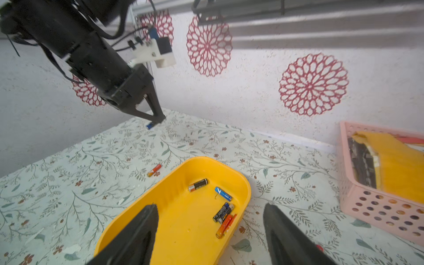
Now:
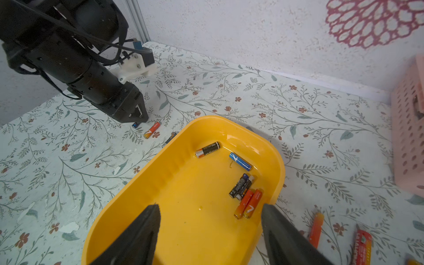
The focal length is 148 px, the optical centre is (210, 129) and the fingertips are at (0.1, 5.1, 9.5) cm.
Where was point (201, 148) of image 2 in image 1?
[193, 183]
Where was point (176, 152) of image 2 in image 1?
[172, 185]
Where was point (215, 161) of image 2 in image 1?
[204, 194]
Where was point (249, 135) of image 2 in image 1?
[230, 171]
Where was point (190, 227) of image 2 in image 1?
[179, 246]
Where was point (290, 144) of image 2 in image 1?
[262, 182]
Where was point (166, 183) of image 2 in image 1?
[162, 210]
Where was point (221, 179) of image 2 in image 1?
[207, 207]
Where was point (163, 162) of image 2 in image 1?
[162, 189]
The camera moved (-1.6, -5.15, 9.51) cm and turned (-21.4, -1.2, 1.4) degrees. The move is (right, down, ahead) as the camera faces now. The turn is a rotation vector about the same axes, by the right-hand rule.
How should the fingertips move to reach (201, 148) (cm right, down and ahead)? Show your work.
Match in image 1: (193, 183)
Lens distortion: small, but non-square pixels can throw off triangulation
Estimated depth ≈ 28.8 cm
Right of the camera ≈ -1.6 cm
Down from the camera ≈ 3.4 cm
From the fingertips = (right, down, depth) - fingertips = (-1.6, 3.4, 28.8) - (0.1, 5.1, 9.5) = (-1.7, -1.7, 19.3) cm
If I closed now, would that point be between the fingertips? no
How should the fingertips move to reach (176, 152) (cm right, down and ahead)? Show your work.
Match in image 1: (172, 185)
Lens distortion: small, but non-square pixels can throw off triangulation
Estimated depth ≈ 25.5 cm
Right of the camera ≈ -5.8 cm
Down from the camera ≈ 3.7 cm
From the fingertips = (right, down, depth) - fingertips = (-5.8, 3.7, 25.5) - (0.1, 5.1, 9.5) = (-5.9, -1.4, 16.0) cm
If I closed now, would that point be between the fingertips? no
